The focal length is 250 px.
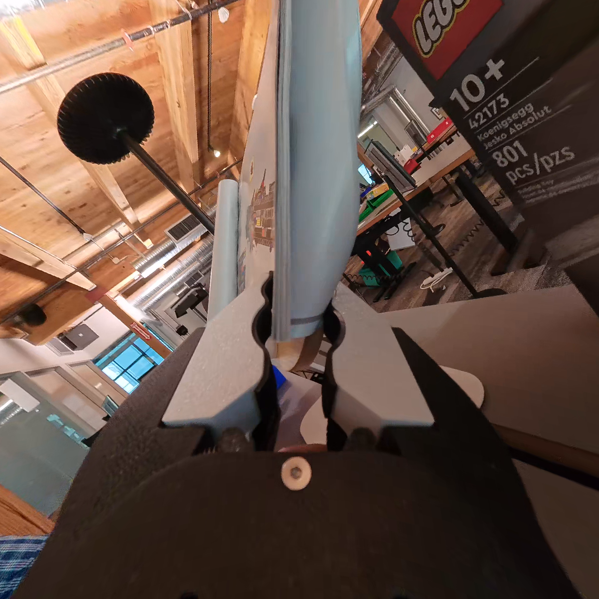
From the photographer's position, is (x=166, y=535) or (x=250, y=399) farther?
(x=250, y=399)

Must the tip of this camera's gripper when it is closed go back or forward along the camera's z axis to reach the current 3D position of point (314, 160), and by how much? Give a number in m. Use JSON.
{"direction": "back", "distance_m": 0.069}

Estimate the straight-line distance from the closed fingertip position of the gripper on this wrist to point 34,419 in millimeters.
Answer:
4935

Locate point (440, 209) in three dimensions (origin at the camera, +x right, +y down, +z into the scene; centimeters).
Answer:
(195.8, -124.7, 349.4)

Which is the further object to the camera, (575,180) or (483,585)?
(575,180)

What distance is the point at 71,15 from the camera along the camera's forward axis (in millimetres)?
1937

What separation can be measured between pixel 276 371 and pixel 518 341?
45.0cm

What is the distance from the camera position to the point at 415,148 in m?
3.867

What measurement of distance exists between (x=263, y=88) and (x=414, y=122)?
382.1 cm

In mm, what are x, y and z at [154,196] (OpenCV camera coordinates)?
(-2636, -1881, 4571)

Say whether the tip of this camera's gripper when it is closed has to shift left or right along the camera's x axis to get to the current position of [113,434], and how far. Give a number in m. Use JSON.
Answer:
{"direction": "left", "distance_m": 0.044}

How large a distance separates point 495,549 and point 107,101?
1.475 meters

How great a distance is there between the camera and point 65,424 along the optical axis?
3.482 meters

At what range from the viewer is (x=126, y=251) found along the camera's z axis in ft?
16.284

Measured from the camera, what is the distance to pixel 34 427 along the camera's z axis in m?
3.201

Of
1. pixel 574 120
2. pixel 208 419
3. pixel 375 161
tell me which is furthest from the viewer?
pixel 375 161

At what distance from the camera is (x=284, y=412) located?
1.550 ft

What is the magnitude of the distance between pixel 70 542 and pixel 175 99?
13.466 feet

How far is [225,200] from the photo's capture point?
31.8 cm

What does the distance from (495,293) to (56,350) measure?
21.752ft

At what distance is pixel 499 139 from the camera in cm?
13.4

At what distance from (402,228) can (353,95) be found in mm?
2751

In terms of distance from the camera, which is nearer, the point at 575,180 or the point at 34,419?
the point at 575,180

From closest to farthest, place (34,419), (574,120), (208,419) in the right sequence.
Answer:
1. (208,419)
2. (574,120)
3. (34,419)

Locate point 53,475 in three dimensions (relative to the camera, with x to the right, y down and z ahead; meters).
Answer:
(-2.861, 2.055, 2.927)

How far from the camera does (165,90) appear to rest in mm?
3008

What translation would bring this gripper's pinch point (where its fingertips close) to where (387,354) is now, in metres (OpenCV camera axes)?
(0.028, 0.033, -0.071)
